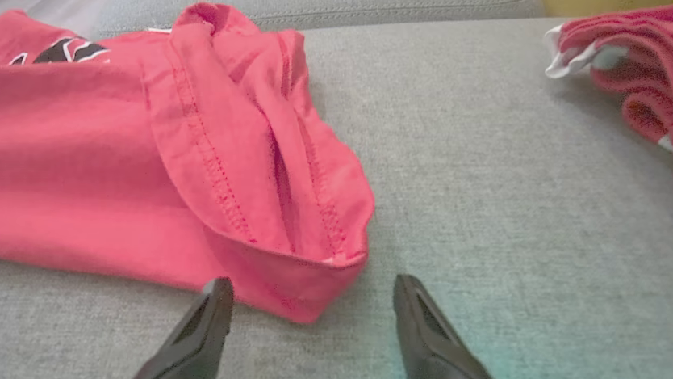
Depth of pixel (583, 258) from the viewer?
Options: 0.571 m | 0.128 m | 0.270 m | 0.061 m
0.128 m
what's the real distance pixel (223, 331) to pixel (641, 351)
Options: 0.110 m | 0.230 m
0.110 m
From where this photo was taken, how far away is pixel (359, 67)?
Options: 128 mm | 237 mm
237 mm
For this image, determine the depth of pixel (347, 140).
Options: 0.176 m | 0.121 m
0.176 m
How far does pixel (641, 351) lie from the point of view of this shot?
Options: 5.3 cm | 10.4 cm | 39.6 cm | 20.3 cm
10.4 cm
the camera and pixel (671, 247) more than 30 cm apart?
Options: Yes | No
No
